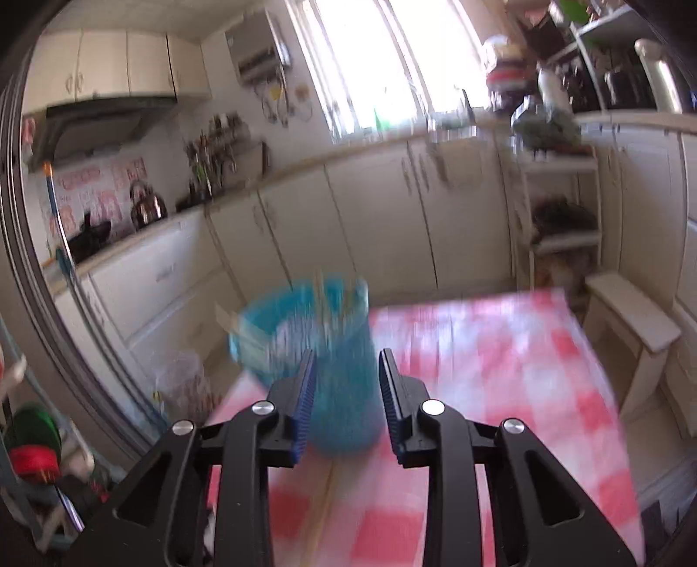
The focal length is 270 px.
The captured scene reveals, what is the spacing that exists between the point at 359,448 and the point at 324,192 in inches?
42.97

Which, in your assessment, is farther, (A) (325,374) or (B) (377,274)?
(B) (377,274)

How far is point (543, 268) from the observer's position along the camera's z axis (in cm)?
82.5

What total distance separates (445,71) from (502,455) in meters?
1.871

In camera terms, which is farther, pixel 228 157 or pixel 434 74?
pixel 228 157

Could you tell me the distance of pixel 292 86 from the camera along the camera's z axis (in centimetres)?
135.5

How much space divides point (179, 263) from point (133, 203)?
0.542 m

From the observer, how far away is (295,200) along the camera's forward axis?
47.28 inches

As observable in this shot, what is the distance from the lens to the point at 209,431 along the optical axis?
0.230 feet

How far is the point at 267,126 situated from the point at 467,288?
5.315 feet

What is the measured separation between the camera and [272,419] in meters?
0.073

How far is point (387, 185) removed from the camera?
1068 mm

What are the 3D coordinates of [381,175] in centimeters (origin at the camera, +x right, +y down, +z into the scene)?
(13.8, -49.2, 105.5)

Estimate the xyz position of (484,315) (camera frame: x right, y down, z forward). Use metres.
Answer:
(0.220, 0.038, 0.393)

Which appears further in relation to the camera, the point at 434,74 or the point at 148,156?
the point at 148,156

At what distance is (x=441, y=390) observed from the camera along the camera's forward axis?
30.2 centimetres

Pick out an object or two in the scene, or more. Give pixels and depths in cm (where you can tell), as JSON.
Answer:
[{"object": "basket", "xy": [316, 345]}, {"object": "chopstick", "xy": [323, 510], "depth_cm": 19.8}, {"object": "shelf rack", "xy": [562, 205], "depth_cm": 77.0}, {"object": "white stool", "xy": [632, 323]}]

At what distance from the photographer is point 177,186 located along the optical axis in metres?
1.644
